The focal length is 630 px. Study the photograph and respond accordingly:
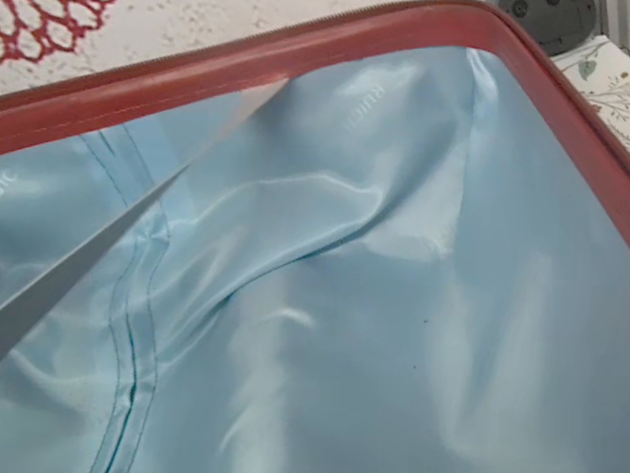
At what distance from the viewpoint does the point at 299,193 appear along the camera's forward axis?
337mm

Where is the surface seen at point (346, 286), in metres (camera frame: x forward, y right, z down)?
(0.321, 0.018, 0.022)

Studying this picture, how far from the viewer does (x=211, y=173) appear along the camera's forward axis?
0.340m

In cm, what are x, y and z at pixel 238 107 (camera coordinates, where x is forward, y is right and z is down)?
(32.5, -3.3, -5.9)

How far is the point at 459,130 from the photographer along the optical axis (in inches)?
12.47

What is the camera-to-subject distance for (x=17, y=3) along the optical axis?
1.702 feet

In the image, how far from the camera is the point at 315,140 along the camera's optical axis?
32.8cm

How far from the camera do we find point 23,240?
1.162 ft

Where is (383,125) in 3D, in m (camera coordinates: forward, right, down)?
(0.320, 0.036, -0.053)

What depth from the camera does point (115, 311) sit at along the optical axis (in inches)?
13.98

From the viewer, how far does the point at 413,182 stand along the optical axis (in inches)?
12.86

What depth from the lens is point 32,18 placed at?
0.524 metres
